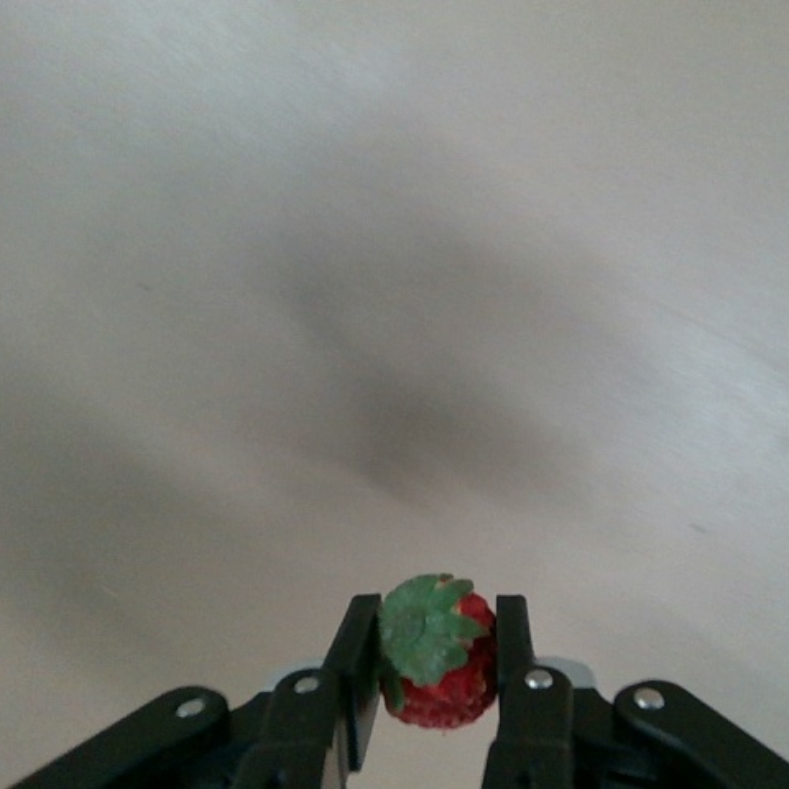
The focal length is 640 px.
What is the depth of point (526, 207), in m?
0.240
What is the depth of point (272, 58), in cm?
24.5
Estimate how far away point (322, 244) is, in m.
0.252
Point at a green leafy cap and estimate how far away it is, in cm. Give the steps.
Position in the image: (428, 636)
Edge pixels: (382, 644), (470, 617)
Apparent span = sqrt((470 - 382)^2 + (644 - 617)^2) = 92 px
Real span: about 2.0 cm
Distance from the camera = focal length * real span / apparent span = 640 * 2.0 / 92 = 13.9 cm
